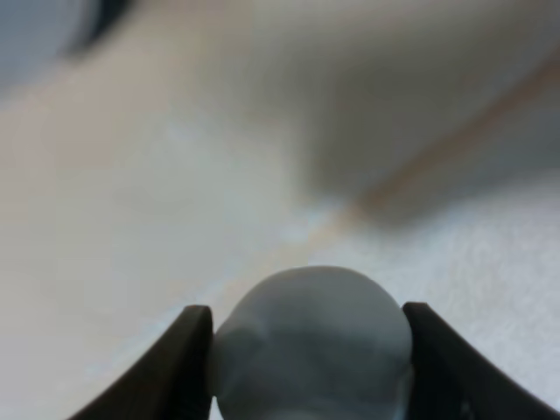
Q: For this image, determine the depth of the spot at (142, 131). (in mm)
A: Its depth is about 166 mm.
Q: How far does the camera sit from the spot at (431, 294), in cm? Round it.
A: It's 19 cm away.
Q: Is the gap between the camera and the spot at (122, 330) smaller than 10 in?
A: Yes.
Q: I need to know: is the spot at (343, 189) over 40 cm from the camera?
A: No.
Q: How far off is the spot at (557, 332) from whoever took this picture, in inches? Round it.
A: 8 in from the camera.
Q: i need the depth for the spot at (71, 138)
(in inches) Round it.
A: The spot at (71, 138) sits about 7 in away.
